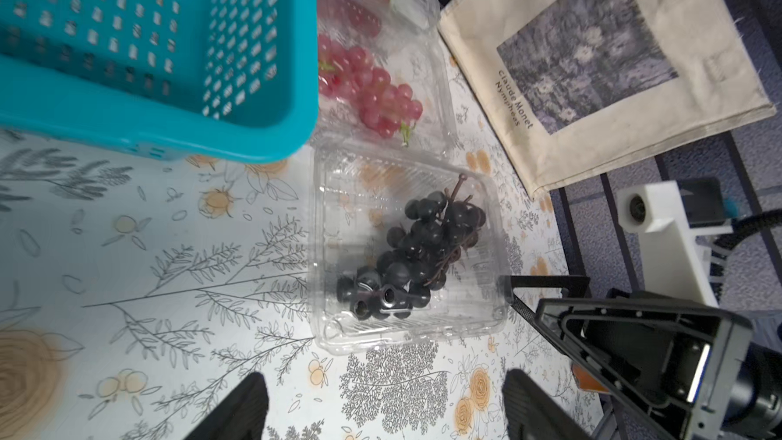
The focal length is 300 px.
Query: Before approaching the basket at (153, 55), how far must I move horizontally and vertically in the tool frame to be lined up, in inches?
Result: left by 5.8 in / up by 3.5 in
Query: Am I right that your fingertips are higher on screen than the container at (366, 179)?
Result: no
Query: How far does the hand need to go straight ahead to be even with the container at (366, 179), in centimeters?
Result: around 21.5 cm
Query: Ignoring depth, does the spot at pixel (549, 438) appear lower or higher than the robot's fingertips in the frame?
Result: lower
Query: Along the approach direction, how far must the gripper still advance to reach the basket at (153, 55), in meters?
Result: around 0.152 m
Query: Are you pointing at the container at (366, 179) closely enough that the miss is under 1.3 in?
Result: yes
